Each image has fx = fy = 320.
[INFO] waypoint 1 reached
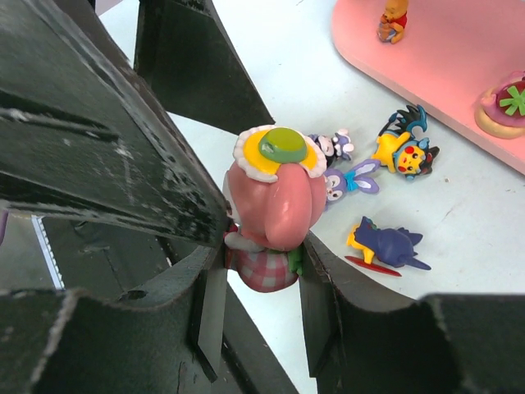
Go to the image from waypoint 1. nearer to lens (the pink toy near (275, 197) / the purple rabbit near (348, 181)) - The pink toy
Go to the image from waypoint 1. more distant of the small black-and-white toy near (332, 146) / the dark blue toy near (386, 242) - The small black-and-white toy
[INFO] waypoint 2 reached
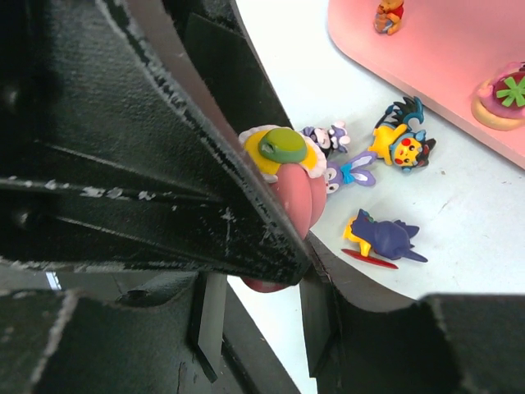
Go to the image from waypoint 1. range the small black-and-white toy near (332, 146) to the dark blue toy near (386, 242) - 116 mm
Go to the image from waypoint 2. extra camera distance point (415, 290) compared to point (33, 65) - 239 mm
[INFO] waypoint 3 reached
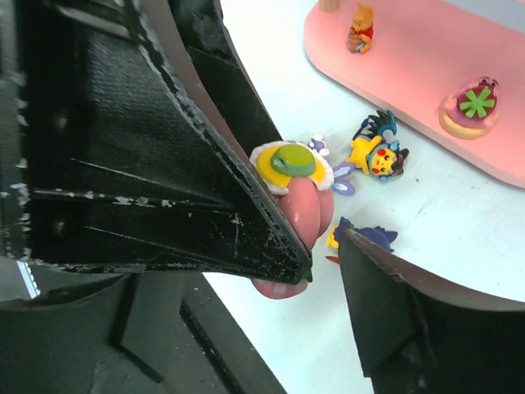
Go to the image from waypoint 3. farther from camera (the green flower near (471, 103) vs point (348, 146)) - Point (348, 146)
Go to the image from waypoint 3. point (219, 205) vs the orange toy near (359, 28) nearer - Point (219, 205)
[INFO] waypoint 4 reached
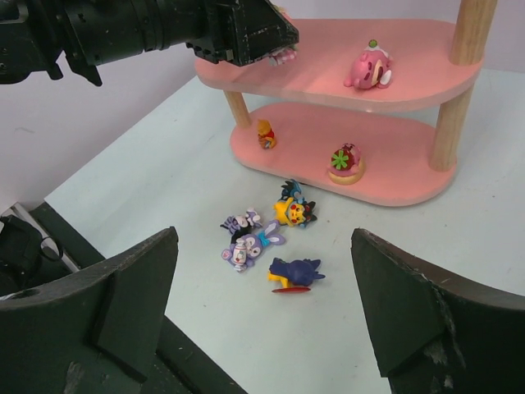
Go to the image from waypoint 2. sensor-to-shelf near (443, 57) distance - 347 mm
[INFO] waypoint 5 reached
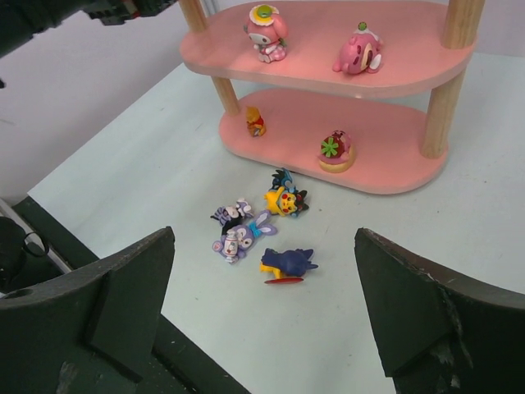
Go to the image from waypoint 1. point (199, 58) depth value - 153 mm
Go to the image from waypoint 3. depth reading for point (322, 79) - 428 mm
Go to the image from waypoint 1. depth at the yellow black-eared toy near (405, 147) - 315 mm
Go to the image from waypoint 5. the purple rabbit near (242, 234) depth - 447 mm
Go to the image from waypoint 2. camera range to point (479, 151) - 332 mm
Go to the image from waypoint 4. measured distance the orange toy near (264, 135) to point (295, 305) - 287 mm
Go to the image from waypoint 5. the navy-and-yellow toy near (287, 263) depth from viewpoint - 401 mm
